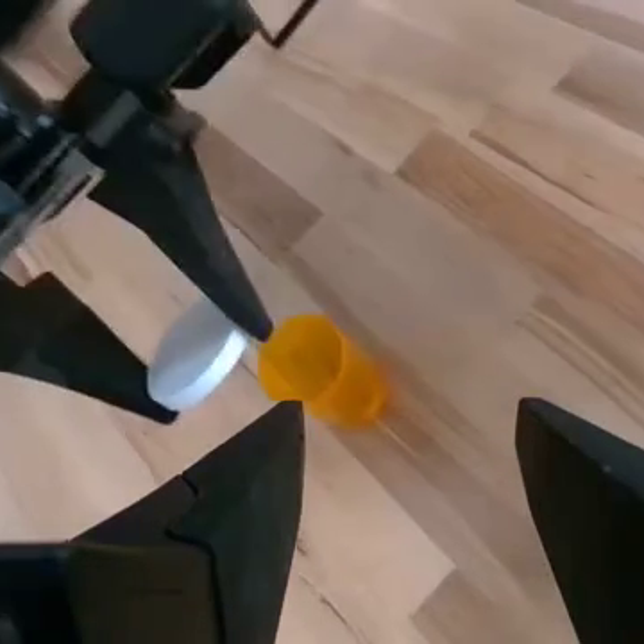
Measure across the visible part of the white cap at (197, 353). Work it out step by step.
True size ≈ 3.8 cm
Opposite edges: (154, 399), (229, 320)
Apparent size = √((229 - 154)² + (399 - 320)²) = 109 px
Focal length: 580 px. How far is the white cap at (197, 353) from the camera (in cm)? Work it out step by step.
Distance from the camera = focal length × true size / apparent size = 580 × 3.8 / 109 = 20.2 cm
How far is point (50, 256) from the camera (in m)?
0.44
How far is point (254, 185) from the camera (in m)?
0.38
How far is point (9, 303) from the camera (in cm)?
20.1
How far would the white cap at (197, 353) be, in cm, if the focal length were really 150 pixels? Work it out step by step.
Distance from the camera = focal length × true size / apparent size = 150 × 3.8 / 109 = 5.2 cm
